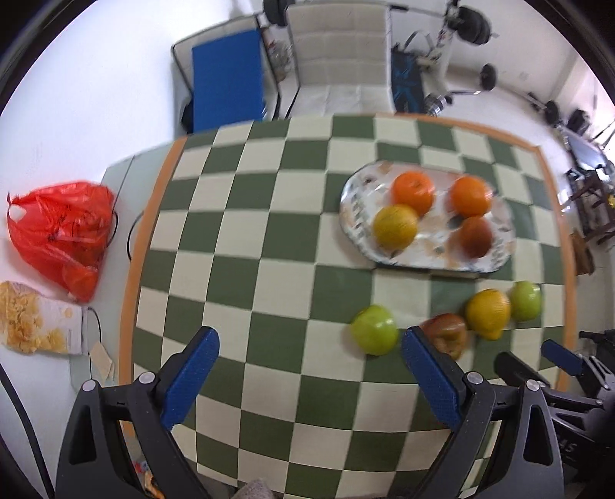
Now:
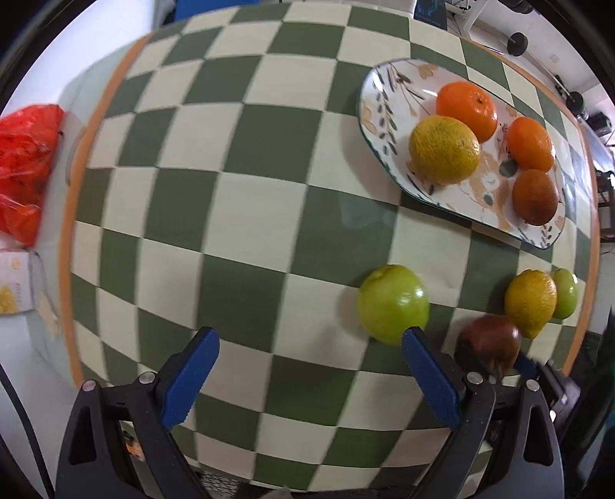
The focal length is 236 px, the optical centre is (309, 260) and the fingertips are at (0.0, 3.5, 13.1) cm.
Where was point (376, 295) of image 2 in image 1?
[362, 323]
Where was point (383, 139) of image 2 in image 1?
[358, 228]
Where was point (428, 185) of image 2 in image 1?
[390, 252]
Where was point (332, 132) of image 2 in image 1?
[327, 227]
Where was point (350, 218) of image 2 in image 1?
[344, 281]
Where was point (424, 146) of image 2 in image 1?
[379, 229]
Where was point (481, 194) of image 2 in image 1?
[432, 248]
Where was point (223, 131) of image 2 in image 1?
[258, 232]
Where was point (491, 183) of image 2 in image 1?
[440, 237]
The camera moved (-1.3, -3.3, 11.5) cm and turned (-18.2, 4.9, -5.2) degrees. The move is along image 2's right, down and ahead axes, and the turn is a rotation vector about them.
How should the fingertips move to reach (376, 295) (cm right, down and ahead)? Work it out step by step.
Same point in image 1: (362, 323)
Lens distortion: small
Corrected for the turn = (362, 323) rotated by (18.2, -4.9, 5.2) degrees = (337, 250)
Shift in y = 250 - 295 = -45 px
Pixels from centre = 250 - 260 = -10 px
Depth = (focal length * move down - pixels from centre * move ahead) / shift = (236 * (-3.3) - (-10) * 11.5) / (-45) = (-778.8 - (-115)) / (-45) = -663.8 / (-45) = 14.8 cm
Right of the camera ≈ 4.4 cm
Down from the camera ≈ 2.2 cm
From the fingertips = (right, down, depth) - fingertips = (4.4, 2.2, 14.8) - (0.0, 3.5, 13.1) = (4.4, -1.3, 1.7) cm
Is that point where the fingertips would close? no
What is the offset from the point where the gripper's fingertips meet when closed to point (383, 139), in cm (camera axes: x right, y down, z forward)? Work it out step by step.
Same point in image 1: (358, 228)
Lens distortion: too large to triangulate
Depth by eye ≈ 17.0 cm
Right of the camera ≈ 6.1 cm
Down from the camera ≈ -10.1 cm
From the fingertips = (right, down, depth) - fingertips = (6.1, -10.1, 17.0) - (0.0, 3.5, 13.1) = (6.1, -13.6, 3.9) cm
Is that point where the fingertips would close? no
